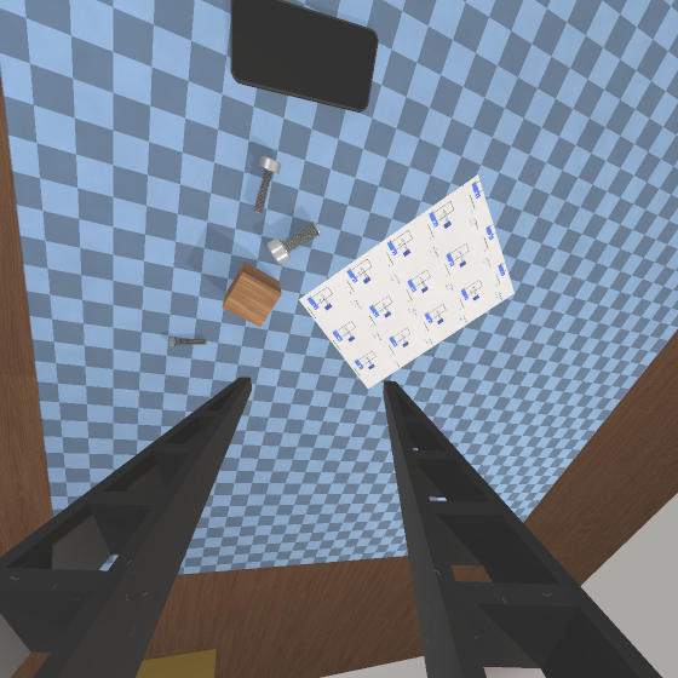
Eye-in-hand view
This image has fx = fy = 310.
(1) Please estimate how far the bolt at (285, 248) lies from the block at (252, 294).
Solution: Best guess: 7cm.
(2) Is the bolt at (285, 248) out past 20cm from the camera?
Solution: Yes
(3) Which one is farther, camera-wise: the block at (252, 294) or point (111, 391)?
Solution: Point (111, 391), it's more distant.
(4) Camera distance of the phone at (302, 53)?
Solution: Roughly 32cm from the viewpoint.
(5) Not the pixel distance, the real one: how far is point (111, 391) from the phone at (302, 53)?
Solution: About 48cm, straight-line.
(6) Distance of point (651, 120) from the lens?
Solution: 44cm, roughly.
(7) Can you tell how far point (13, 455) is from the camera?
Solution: 137cm, roughly.
